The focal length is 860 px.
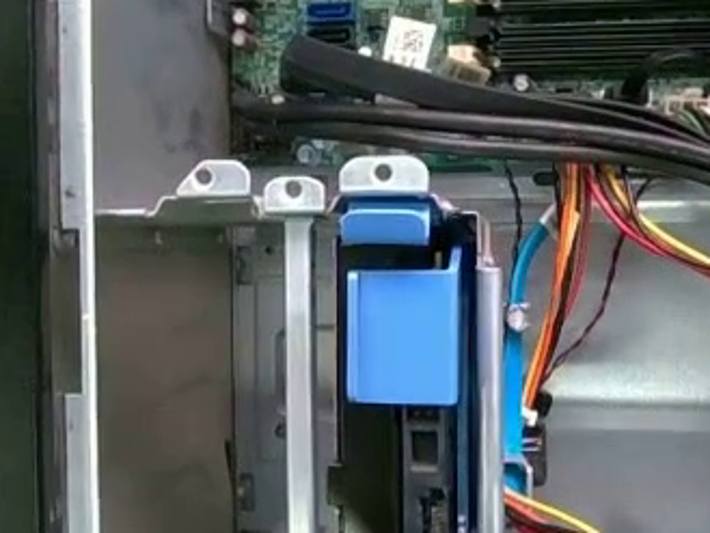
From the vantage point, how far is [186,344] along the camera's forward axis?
283 mm

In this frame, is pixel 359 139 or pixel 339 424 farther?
pixel 359 139

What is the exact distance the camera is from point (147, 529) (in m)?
0.24

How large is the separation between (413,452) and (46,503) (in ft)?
0.23

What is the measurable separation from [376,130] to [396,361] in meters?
0.09

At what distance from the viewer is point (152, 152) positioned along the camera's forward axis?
258 millimetres

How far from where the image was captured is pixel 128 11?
242 mm

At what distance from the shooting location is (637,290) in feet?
1.02

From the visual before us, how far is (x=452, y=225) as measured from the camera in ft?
0.57

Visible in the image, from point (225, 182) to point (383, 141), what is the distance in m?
0.08

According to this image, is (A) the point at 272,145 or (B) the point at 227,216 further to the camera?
(A) the point at 272,145

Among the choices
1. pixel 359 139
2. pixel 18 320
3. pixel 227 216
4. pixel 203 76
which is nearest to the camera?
pixel 18 320

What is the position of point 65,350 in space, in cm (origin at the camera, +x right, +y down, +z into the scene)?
(-5.6, 1.6, 16.9)

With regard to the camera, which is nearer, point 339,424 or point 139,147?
point 339,424

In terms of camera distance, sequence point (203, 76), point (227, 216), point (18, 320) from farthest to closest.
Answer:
point (203, 76), point (227, 216), point (18, 320)

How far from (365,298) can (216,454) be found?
16.2 cm

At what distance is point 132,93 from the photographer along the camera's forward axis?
0.24 meters

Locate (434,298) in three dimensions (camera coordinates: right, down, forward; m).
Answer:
(0.016, 0.006, 0.166)

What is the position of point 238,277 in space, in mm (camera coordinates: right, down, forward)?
(-44, 4, 332)

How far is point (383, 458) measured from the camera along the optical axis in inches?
6.75

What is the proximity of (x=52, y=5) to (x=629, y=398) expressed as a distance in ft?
0.78

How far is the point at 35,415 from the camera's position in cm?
16.3

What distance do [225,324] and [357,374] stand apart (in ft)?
0.54
